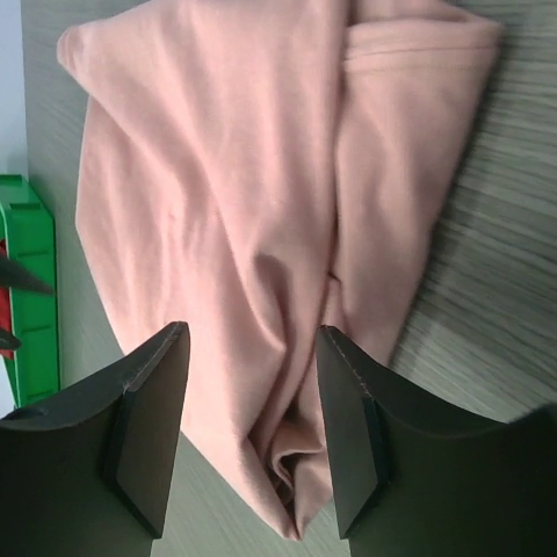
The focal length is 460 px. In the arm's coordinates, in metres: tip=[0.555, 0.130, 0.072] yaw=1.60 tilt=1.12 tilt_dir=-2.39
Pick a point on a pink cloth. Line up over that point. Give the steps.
Pink cloth: pixel (274, 142)
Going straight down, the gripper lands at: (359, 313)
Offset right in the image ≈ -0.011 m
Offset up in the image ≈ 0.063 m
Image right, in the arm's axes = (cos(yaw), sin(yaw)) = (cos(1.60), sin(1.60)) = (-0.029, 1.000)
Image up, in the arm's axes = (-sin(yaw), cos(yaw)) = (-1.000, -0.029)
Move = offset right × image right + offset up × image up = -0.011 × (-0.029, 1.000) + 0.063 × (-1.000, -0.029) = (-0.063, -0.013) m
Goal = tip + move = (0.555, 0.130) + (-0.063, -0.013) = (0.492, 0.117) m
Distance to move = √((-0.063)² + (-0.013)²) = 0.064 m
Lined up to begin with (within 0.02 m)? 0.064 ≥ 0.02, so no
